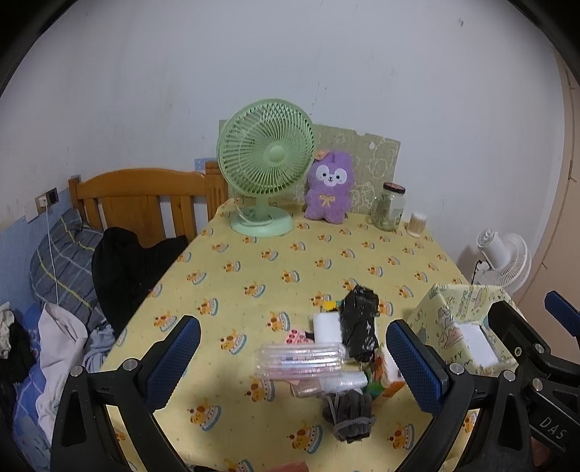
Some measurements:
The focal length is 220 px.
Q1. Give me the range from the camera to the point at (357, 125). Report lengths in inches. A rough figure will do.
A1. 23

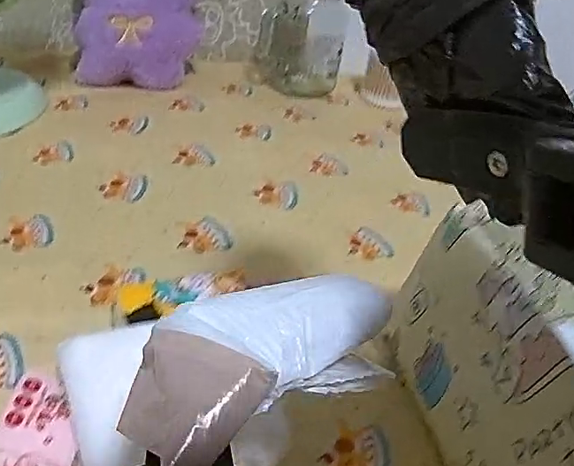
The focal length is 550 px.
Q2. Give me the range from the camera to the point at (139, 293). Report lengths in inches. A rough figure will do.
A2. 11

